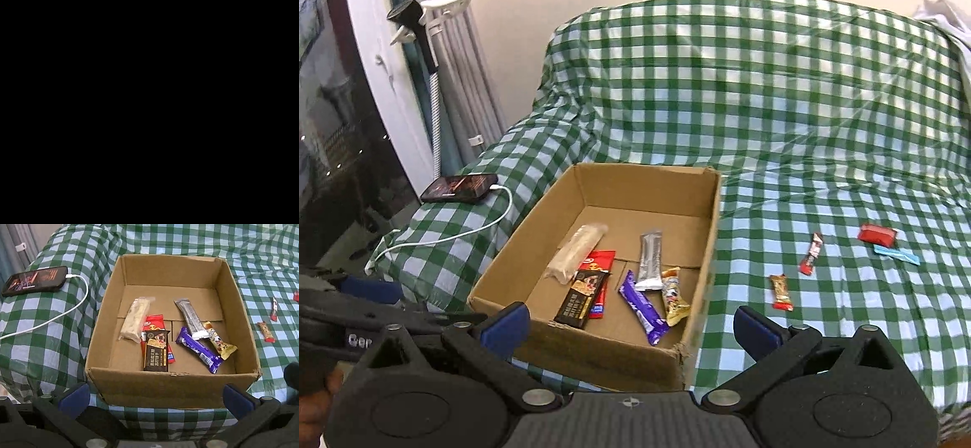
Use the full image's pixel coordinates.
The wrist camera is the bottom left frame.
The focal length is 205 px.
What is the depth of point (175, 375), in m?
0.29
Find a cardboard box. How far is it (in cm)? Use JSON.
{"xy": [172, 388], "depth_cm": 32.2}
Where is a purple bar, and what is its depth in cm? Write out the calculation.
Location: (198, 350)
Edge pixels: (179, 333), (218, 367)
Span in pixels = √((218 - 179)² + (367 - 333)²) = 52 px
Actual span ≈ 11.1 cm
Depth = focal length × actual span / span in pixels = 205 × 11.1 / 52 = 43.8 cm
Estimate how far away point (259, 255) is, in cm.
70.6
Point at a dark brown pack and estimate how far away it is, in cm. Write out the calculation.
Location: (156, 351)
Edge pixels: (145, 350), (167, 351)
Span in pixels = √((167 - 145)² + (351 - 350)²) = 22 px
Actual span ≈ 4.5 cm
Depth = focal length × actual span / span in pixels = 205 × 4.5 / 22 = 41.9 cm
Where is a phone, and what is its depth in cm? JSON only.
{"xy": [35, 281], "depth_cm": 38.1}
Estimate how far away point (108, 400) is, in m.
0.38
